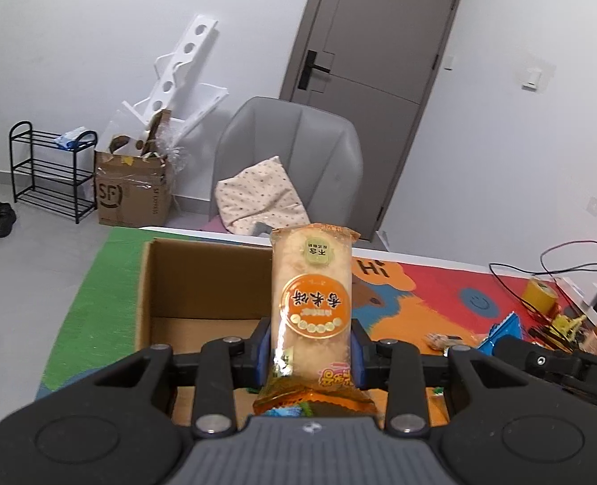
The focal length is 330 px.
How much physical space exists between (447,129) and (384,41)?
0.64m

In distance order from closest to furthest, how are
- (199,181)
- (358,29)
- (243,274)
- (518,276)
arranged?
(243,274), (518,276), (358,29), (199,181)

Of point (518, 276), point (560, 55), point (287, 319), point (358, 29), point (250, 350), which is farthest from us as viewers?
point (358, 29)

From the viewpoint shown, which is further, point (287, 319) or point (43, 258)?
point (43, 258)

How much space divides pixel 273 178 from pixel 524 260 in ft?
3.17

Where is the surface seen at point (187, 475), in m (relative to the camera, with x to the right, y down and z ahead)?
(-0.019, 0.039, 0.043)

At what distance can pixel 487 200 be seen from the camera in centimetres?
129.2

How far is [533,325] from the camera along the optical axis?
0.54 meters

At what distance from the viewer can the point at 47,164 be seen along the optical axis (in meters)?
1.70

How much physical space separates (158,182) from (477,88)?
1.71 m

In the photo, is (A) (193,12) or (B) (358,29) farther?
(B) (358,29)

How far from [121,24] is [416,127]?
1914mm

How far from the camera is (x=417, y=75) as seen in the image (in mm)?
1778

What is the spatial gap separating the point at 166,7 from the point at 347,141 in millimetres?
1361

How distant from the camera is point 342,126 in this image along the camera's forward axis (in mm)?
1073

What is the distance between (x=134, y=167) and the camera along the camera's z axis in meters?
1.52

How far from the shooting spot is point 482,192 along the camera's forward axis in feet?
4.38

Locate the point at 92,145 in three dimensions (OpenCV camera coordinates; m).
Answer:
(-1.177, -0.552, 1.580)

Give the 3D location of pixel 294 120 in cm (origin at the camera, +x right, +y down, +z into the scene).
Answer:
(-1.4, -41.4, 107.3)

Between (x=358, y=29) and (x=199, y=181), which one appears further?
(x=199, y=181)

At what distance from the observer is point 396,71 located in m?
1.76

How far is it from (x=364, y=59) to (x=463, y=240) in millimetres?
1167

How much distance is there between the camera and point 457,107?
1563 mm
